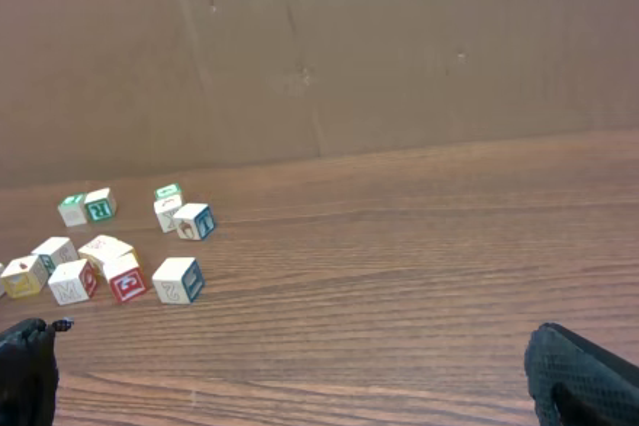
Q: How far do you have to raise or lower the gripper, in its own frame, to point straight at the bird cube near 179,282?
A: down by 18.9 cm
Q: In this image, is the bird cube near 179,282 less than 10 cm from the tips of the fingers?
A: no
